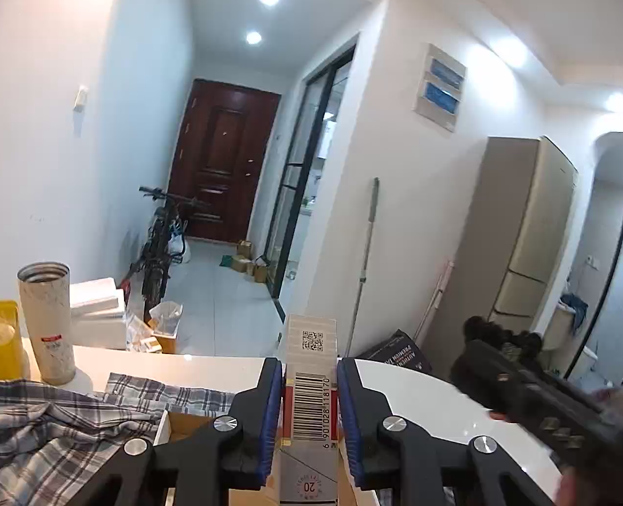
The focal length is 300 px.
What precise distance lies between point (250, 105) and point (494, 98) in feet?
9.860

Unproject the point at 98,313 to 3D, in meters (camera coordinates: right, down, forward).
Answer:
(-0.920, 0.231, 1.047)

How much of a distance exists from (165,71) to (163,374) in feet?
7.988

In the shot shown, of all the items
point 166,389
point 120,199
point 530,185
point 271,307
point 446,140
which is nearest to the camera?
point 166,389

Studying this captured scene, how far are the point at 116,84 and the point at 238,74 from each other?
276.0 centimetres

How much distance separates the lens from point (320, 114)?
7.680 ft

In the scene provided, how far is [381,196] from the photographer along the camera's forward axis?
5.141ft

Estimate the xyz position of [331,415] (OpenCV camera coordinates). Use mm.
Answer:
(7, 58, 98)

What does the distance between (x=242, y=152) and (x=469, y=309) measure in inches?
129.98

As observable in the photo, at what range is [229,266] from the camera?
3.230 m

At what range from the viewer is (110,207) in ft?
5.135

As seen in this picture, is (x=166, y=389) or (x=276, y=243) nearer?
(x=166, y=389)

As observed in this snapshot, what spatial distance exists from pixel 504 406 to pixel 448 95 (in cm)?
186.6

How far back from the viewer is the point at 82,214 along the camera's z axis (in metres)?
1.138

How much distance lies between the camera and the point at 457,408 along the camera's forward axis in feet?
1.635

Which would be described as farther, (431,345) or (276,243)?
(276,243)

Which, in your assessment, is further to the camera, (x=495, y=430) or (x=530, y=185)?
(x=530, y=185)

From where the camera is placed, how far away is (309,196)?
254.0 centimetres

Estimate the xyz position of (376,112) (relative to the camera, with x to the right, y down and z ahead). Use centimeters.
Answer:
(33.3, -74.3, 143.0)

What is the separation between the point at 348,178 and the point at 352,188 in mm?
52

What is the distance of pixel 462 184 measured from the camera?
67.20 inches

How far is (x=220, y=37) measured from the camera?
96.86 inches

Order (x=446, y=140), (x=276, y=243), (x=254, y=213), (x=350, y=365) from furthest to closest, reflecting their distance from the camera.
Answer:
(x=254, y=213)
(x=276, y=243)
(x=446, y=140)
(x=350, y=365)
